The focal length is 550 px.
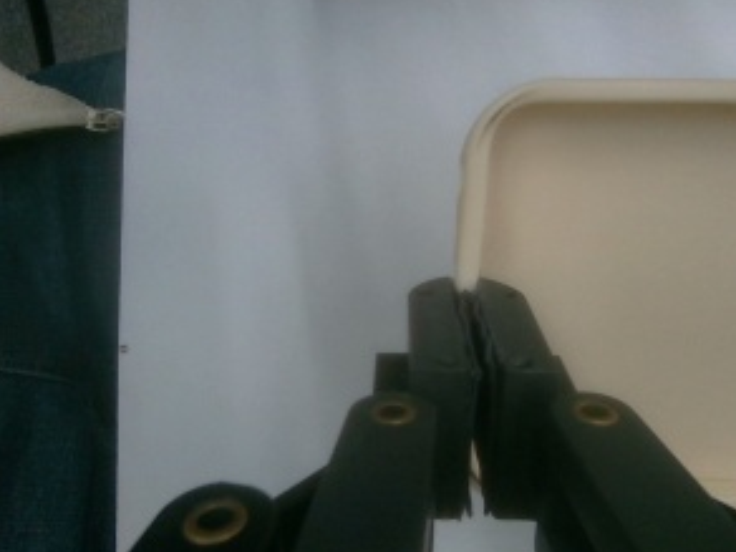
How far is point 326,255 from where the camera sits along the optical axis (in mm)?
211

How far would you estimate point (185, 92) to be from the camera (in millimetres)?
240

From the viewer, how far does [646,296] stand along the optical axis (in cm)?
13.6

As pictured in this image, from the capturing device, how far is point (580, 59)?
0.25m

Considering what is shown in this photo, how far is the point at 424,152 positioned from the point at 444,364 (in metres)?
0.16

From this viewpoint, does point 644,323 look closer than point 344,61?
Yes

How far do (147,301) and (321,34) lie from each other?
141mm

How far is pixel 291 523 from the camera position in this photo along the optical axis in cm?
6.0

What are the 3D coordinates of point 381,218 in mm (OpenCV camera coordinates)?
(6, -23, 217)

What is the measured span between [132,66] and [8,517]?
0.19m

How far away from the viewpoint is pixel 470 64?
24.7 centimetres

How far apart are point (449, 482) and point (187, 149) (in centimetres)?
19.1

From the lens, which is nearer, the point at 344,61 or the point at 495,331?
the point at 495,331

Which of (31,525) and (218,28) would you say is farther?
(218,28)

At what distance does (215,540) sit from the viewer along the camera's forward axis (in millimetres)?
54

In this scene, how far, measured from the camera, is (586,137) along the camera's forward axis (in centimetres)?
12.8

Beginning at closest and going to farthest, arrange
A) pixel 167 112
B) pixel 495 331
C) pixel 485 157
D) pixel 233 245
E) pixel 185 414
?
pixel 495 331 < pixel 485 157 < pixel 185 414 < pixel 233 245 < pixel 167 112

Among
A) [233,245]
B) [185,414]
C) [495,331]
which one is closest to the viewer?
[495,331]

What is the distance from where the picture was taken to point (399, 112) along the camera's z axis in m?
0.24

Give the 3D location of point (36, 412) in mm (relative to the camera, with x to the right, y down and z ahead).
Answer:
(-139, 58, 240)

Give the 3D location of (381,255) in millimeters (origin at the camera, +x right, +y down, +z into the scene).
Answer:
(6, -8, 211)

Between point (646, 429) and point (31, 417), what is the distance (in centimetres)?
24.9
